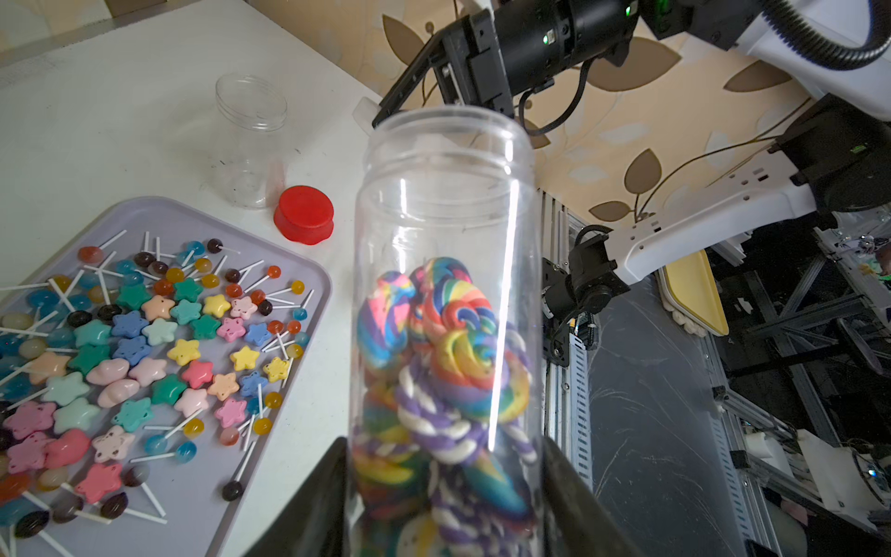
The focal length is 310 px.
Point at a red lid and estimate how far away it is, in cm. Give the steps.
Position in the image: (304, 211)
Endpoints: (298, 241), (311, 187)
Apparent span = sqrt((311 - 298)^2 + (241 - 187)^2) = 56 px
Real span: about 7.1 cm
Depth = focal length * real span / apparent span = 310 * 7.1 / 56 = 39.3 cm
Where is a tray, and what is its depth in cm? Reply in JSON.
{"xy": [187, 486], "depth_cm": 25.4}
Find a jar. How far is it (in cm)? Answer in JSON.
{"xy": [248, 153], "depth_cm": 32.5}
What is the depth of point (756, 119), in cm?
56.0
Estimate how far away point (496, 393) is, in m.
0.067
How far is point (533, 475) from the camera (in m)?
0.070
